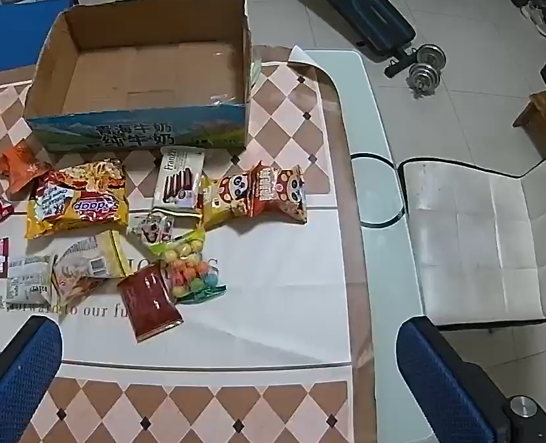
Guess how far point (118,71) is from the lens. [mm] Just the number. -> 691
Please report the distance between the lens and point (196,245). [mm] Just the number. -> 556
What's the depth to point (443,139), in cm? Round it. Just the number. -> 164
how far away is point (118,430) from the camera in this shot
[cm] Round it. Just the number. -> 47
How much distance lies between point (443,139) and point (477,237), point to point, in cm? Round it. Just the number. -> 82
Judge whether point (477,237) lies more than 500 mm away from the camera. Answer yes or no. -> yes
